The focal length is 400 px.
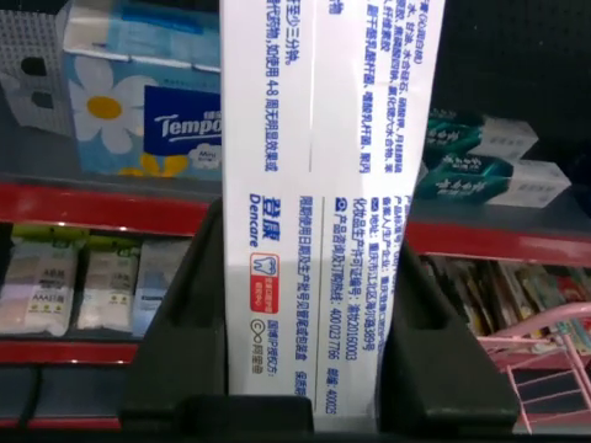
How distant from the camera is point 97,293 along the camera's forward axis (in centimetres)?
72.5

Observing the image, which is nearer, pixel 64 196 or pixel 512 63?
pixel 64 196

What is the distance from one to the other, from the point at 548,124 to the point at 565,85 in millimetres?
73

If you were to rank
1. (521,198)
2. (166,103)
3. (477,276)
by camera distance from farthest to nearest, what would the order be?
1. (477,276)
2. (521,198)
3. (166,103)

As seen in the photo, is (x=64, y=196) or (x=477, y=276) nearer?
(x=64, y=196)

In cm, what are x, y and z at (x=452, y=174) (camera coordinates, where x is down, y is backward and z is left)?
(-5.5, -50.1, -18.2)

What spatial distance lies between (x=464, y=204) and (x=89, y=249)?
0.68 m

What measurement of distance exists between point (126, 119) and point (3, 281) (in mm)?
551

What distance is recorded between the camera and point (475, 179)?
20.20 inches

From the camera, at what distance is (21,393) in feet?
3.11

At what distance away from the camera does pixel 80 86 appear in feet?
1.05

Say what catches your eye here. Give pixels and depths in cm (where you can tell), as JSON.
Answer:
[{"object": "blue tissue pack", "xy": [143, 111], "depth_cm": 35.2}, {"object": "long white toothpaste box", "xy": [329, 185]}]

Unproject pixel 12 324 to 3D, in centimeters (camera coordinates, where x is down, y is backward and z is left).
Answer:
(17.5, -65.0, 48.1)

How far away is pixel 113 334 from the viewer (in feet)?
2.33

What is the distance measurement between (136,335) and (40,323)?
162 millimetres

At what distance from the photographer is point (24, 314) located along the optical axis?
2.165 feet

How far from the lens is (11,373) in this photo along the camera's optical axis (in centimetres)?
96.2

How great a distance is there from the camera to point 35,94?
36.9cm
